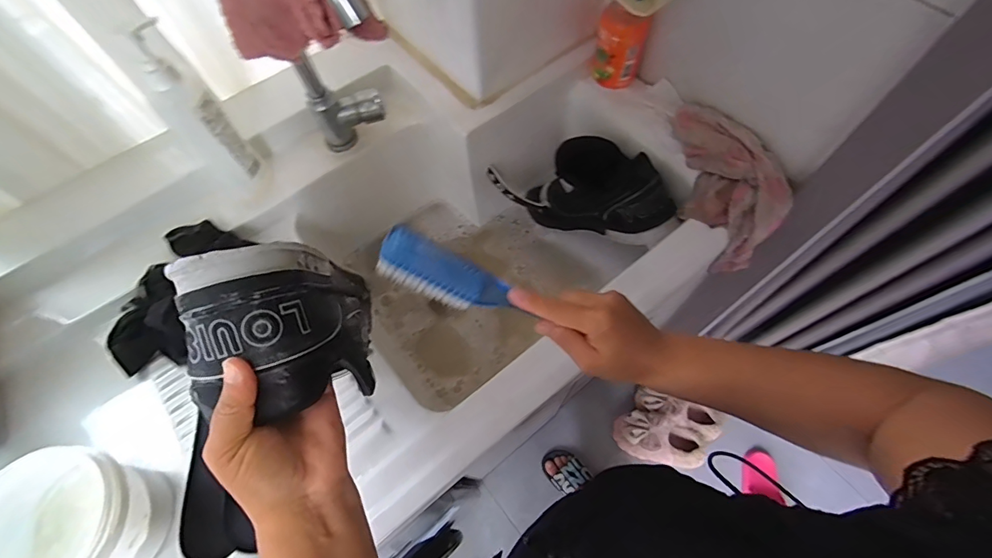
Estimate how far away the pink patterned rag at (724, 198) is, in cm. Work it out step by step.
Opposite edges: (674, 110), (752, 256)
Real size across the view ≈ 21.9 cm
Size in the image = √((752 - 674)² + (256 - 110)²) = 166 px
Focal length ≈ 440 px
Distance = focal length × real size / size in the image = 440 × 21.9 / 166 = 58.0 cm
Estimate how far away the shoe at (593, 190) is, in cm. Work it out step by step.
Opposite edges: (486, 172), (677, 208)
Real size across the view ≈ 29.0 cm
Size in the image = √((677 - 486)² + (208 - 172)²) = 194 px
Distance = focal length × real size / size in the image = 440 × 29.0 / 194 = 65.8 cm
